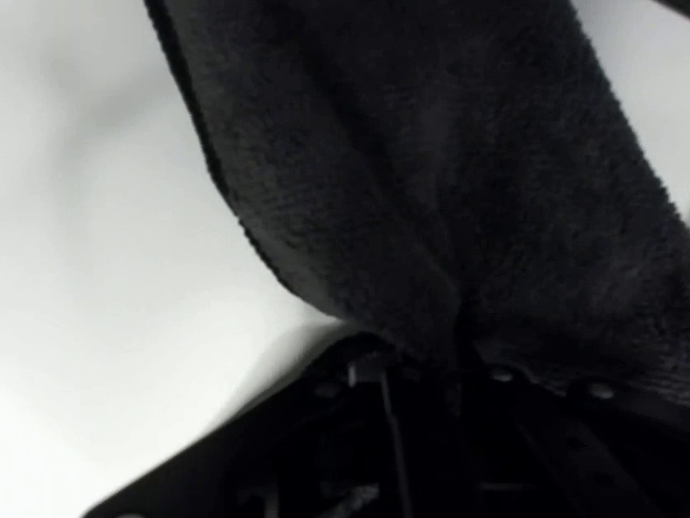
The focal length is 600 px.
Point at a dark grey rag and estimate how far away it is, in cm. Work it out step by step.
Location: (439, 187)
Edges: (334, 314), (631, 132)
Apparent size = √((631 - 334)² + (314 - 132)²) = 348 px
Physical size ≈ 8.3 cm
Depth = focal length · physical size / apparent size = 600 · 8.3 / 348 = 14.3 cm
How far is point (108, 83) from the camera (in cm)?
17.2
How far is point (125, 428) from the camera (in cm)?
19.5
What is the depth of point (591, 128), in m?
0.144
